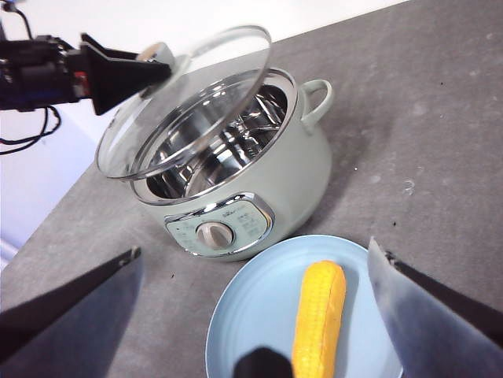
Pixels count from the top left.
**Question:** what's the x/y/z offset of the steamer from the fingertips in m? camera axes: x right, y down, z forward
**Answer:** (0.034, -0.057, 0.239)

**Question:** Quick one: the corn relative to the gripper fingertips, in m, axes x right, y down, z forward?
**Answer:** (0.056, 0.086, 0.180)

